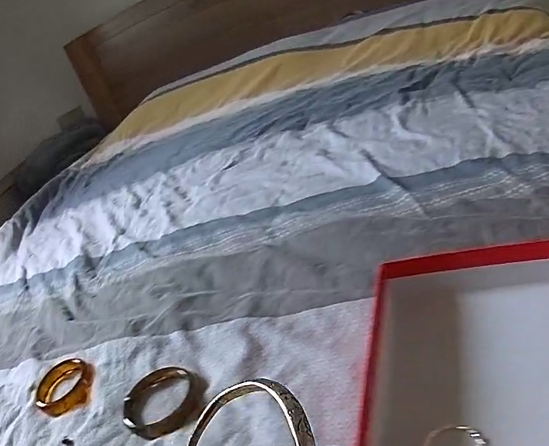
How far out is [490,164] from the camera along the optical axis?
545 millimetres

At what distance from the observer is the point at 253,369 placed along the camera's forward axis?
0.38m

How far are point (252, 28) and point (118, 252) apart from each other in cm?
127.8

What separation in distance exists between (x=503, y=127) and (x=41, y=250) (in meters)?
0.91

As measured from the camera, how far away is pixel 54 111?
2.07 meters

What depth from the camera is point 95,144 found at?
6.476ft

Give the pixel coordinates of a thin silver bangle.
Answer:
[218, 423]

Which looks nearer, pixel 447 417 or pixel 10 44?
pixel 447 417

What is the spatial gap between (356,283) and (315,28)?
1.48 meters

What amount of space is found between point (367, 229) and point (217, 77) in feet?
3.74

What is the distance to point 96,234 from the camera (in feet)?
2.84

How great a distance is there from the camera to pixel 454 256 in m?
0.34

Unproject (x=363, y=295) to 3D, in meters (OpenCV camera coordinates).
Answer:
(0.077, 0.062, 0.405)

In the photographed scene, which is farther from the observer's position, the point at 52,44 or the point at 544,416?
the point at 52,44

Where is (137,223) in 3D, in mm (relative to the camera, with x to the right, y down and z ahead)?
(-242, -6, 822)

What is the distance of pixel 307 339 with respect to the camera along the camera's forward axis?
15.04 inches

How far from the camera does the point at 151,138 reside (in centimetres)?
142.9

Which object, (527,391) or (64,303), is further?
(64,303)
